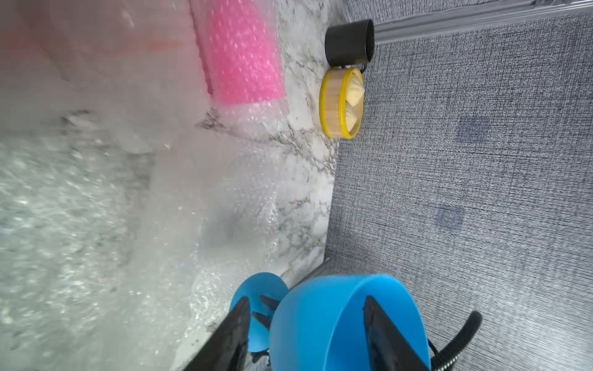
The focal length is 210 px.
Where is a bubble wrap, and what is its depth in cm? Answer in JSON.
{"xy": [237, 28], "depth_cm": 20.0}
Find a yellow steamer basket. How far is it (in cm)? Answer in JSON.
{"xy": [334, 85], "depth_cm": 47.7}
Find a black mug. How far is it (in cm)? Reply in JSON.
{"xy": [351, 37], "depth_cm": 45.4}
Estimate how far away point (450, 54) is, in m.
0.577
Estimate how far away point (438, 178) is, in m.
0.592
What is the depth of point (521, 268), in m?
0.509
